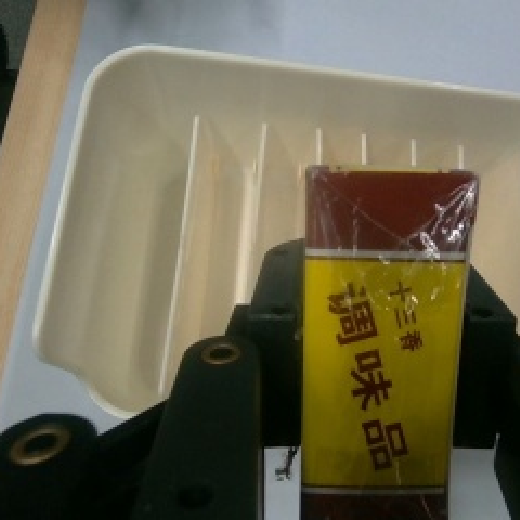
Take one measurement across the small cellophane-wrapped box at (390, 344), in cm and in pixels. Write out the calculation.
Real size: about 2.4 cm
Endpoints: (303, 343), (457, 346)
Size in the image = sqrt((457 - 303)^2 + (346 - 343)^2) = 154 px
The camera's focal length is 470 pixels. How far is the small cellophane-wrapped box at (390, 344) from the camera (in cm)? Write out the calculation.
Distance = focal length * real size / size in the image = 470 * 2.4 / 154 = 7.3 cm
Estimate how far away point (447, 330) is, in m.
0.072
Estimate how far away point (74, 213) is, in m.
0.167
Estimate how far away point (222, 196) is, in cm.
25.3
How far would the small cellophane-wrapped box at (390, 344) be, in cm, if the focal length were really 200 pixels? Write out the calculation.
Distance = focal length * real size / size in the image = 200 * 2.4 / 154 = 3.1 cm
